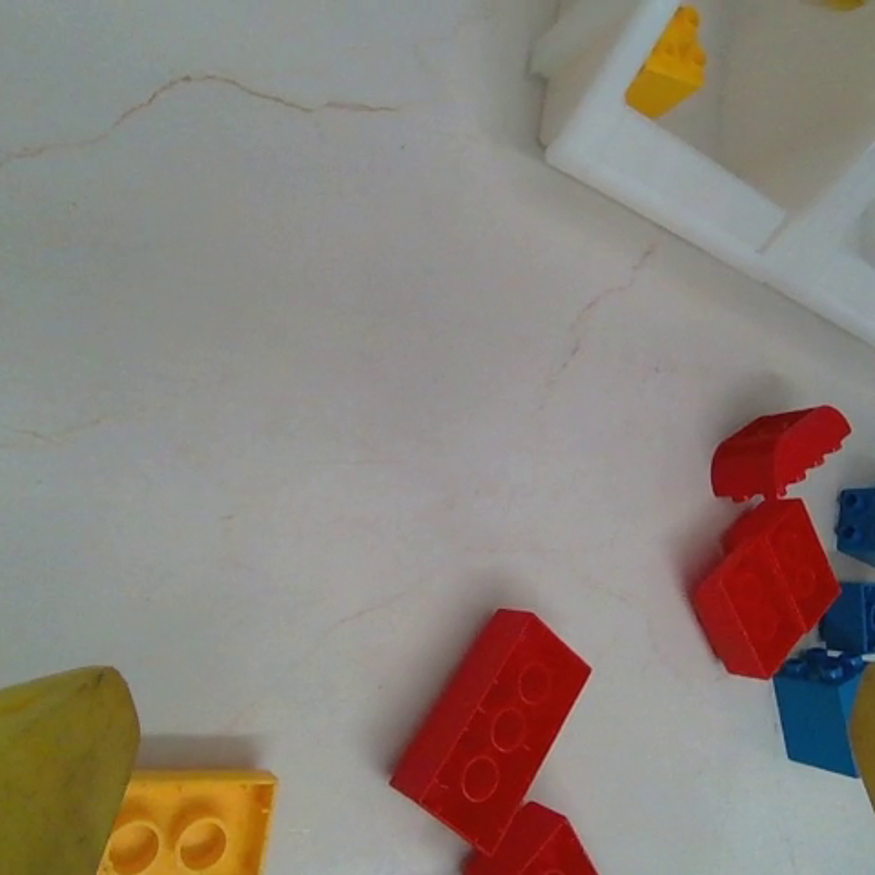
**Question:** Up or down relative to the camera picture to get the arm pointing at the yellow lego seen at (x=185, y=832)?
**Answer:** Down

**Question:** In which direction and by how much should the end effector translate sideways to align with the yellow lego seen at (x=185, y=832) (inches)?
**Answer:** 2.9 in to the left

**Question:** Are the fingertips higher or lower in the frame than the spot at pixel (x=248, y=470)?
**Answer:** Lower

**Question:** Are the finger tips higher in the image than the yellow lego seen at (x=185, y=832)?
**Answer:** Yes

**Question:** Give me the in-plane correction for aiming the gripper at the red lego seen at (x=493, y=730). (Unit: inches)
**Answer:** 0.1 in to the right, then 3.9 in down

